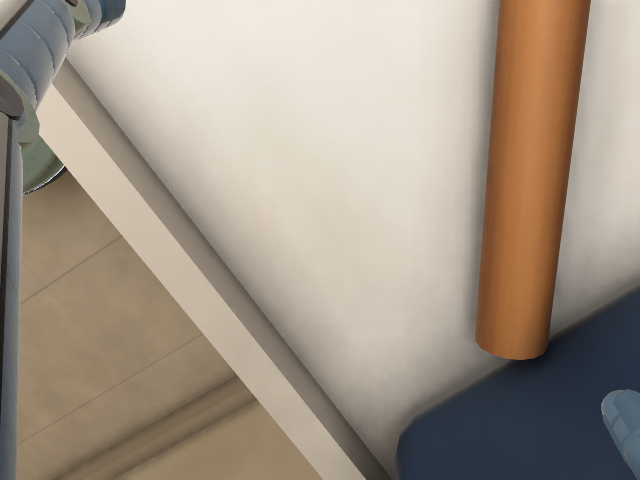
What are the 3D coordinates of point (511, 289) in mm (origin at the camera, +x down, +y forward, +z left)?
(23, 270, -90)

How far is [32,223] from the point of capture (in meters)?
1.304

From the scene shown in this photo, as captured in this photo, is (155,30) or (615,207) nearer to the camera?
(155,30)

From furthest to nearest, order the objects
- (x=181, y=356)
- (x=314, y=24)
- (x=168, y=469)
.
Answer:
(x=181, y=356)
(x=168, y=469)
(x=314, y=24)

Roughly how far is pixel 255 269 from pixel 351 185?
0.069 metres

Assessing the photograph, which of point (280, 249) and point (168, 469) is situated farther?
point (168, 469)

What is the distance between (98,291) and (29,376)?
0.319 metres

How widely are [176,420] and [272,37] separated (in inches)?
51.68

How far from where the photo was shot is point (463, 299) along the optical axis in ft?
1.019

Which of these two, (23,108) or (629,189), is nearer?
(23,108)

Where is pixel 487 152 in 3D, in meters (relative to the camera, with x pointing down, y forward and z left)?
(-0.043, 0.282, -0.082)

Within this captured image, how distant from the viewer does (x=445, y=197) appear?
0.291 metres

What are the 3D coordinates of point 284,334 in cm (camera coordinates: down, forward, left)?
(5.3, 32.2, 2.0)

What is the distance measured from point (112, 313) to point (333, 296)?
1.191 m

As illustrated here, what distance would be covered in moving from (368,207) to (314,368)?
101 millimetres

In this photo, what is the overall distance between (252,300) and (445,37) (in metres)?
0.165

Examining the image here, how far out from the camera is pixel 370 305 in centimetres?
31.4

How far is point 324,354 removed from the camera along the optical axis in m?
0.326

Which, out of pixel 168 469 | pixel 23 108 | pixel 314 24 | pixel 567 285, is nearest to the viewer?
pixel 23 108

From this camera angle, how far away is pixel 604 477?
8.50 inches

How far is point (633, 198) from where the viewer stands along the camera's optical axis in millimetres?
288

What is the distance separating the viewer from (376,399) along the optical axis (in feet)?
1.100

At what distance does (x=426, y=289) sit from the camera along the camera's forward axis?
12.18 inches
